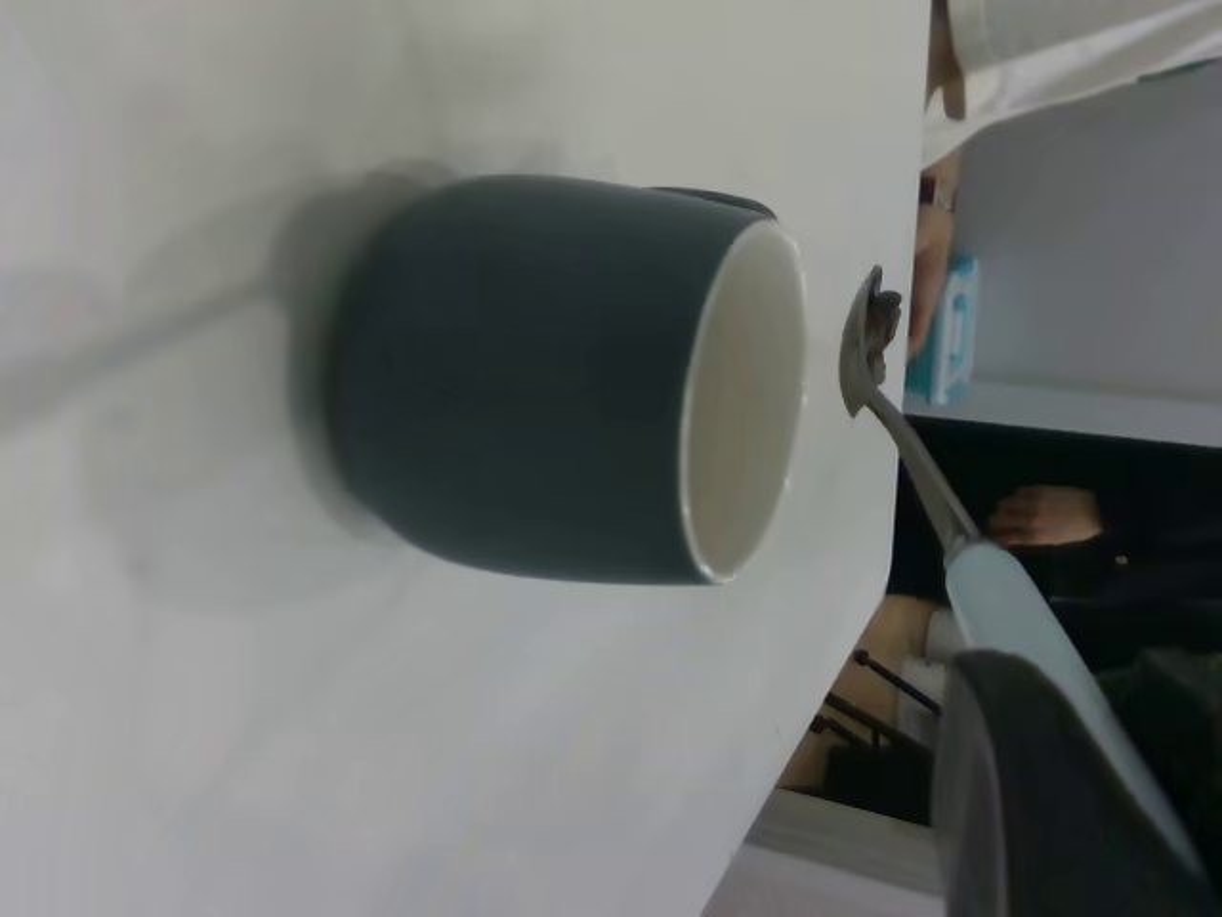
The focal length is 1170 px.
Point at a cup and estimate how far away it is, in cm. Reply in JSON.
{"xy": [566, 373], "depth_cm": 22.9}
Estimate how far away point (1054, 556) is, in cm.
181.8
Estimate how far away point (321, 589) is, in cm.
27.9
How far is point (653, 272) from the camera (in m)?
0.231
